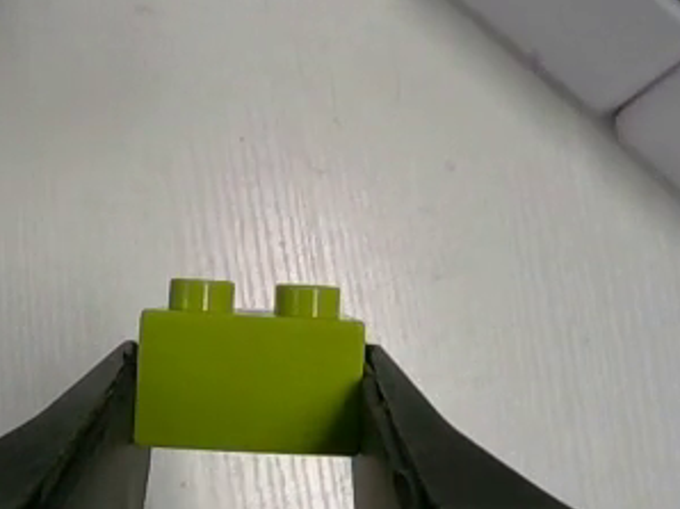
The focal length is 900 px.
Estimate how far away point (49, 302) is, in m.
0.289
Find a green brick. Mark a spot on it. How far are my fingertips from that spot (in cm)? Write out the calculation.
Where the fingertips would meet: at (252, 366), depth ≈ 14.9 cm
Green brick: at (231, 380), depth ≈ 12.4 cm
Ahead = object depth - fingertip depth = 12.4 - 14.9 = -2.5 cm
Right of the fingertips ≈ -0.2 cm
Down from the fingertips ≈ -0.1 cm
Total distance = √(ahead² + right² + down²) = √((-2.5)² + (-0.2)² + (-0.1)²) = 2.5 cm
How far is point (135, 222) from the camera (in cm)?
29.9
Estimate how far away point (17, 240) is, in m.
0.291
